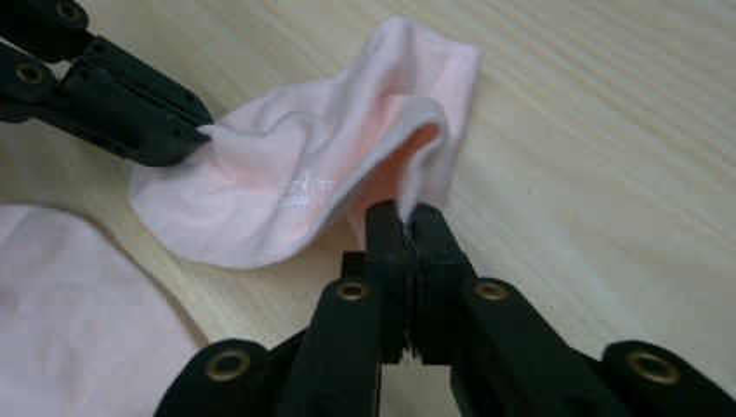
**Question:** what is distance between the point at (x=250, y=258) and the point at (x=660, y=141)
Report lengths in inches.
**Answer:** 5.7 in

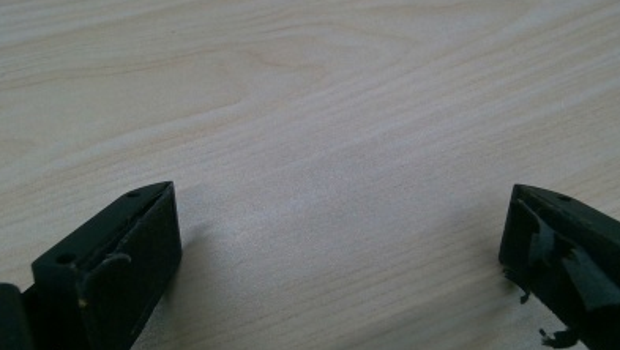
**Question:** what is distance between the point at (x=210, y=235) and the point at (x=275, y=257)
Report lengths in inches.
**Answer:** 0.8 in

